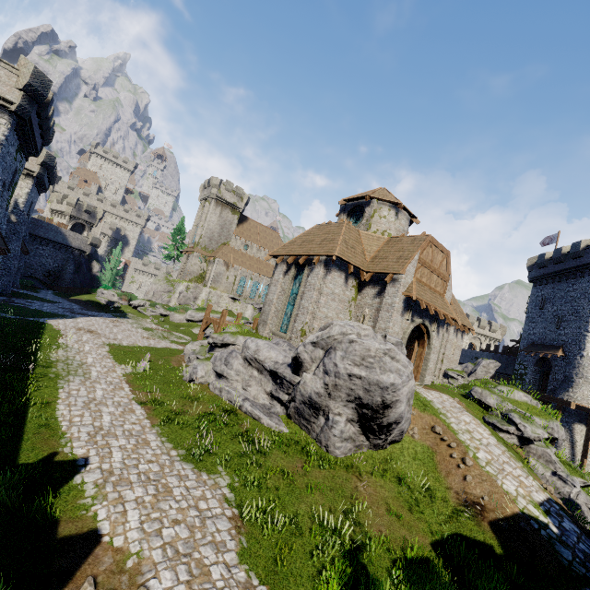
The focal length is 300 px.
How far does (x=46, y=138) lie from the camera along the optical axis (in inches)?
1025

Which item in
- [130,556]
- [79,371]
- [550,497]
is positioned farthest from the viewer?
[79,371]

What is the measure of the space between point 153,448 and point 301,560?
19.9 feet

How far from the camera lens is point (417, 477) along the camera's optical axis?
1164 cm

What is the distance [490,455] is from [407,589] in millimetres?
7387

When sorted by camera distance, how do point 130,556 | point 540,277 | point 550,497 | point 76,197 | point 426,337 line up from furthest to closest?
point 76,197 > point 540,277 > point 426,337 > point 550,497 > point 130,556

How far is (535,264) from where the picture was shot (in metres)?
38.6

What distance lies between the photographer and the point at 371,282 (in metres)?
18.8

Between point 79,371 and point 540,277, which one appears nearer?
point 79,371

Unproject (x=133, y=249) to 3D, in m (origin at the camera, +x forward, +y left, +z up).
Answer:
(79.69, 43.70, 12.33)

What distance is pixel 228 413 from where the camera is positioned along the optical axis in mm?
14195

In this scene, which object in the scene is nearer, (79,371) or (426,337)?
(79,371)

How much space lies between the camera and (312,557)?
7691 millimetres

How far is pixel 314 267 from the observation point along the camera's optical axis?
1834 centimetres

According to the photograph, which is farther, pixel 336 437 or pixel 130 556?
pixel 336 437

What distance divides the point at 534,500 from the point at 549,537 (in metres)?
1.47

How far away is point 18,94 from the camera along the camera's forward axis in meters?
18.7

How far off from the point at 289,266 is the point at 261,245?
4305cm

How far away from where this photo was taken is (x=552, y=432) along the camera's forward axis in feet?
53.7

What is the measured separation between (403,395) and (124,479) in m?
9.67

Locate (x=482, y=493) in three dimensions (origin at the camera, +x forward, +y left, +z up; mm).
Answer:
(10508, -6682, -7076)

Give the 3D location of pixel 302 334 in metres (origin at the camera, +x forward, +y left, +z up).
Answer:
(17.52, -0.47, -2.33)

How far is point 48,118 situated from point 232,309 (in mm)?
36420
